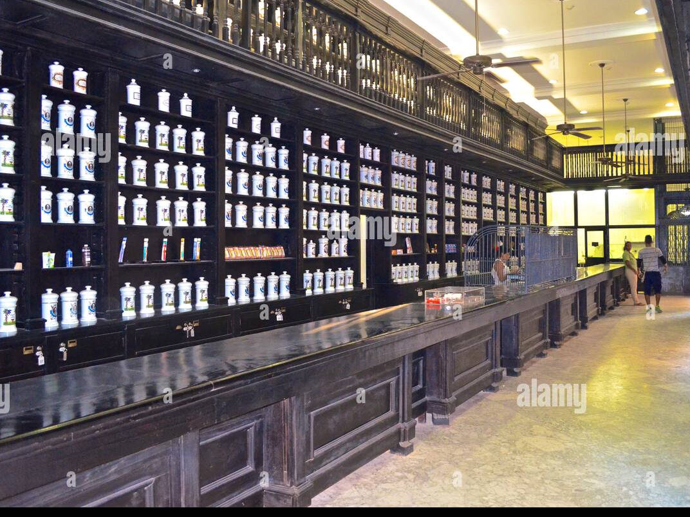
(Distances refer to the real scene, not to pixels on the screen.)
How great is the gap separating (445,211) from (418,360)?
5.34 metres

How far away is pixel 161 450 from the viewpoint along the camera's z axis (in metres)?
2.26

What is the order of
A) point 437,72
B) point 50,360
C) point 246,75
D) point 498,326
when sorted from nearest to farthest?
1. point 50,360
2. point 246,75
3. point 498,326
4. point 437,72

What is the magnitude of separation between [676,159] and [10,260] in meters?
15.3

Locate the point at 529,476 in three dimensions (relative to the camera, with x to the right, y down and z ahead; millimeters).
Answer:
(1097, 1295, 3509)

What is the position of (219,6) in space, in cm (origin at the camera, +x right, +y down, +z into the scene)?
(-98, -197, 469)

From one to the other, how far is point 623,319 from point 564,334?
123 inches

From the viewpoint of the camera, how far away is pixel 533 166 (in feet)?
40.2

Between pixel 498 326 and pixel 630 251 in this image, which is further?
pixel 630 251

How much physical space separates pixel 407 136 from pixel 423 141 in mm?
491

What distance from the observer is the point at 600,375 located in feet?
20.6

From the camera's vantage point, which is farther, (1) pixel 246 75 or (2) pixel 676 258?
(2) pixel 676 258

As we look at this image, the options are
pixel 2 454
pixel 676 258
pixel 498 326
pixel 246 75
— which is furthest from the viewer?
pixel 676 258

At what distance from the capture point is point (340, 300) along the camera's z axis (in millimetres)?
6988

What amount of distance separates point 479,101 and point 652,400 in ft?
20.5

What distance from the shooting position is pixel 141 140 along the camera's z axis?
492cm

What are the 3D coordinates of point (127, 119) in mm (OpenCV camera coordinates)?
(-1824, -1166, 5064)

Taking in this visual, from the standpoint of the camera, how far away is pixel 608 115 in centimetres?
1433

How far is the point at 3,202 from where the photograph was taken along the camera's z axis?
4.02 m

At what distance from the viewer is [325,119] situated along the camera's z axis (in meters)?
6.74

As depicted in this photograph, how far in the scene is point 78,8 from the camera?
143 inches

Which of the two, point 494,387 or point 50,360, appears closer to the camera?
point 50,360
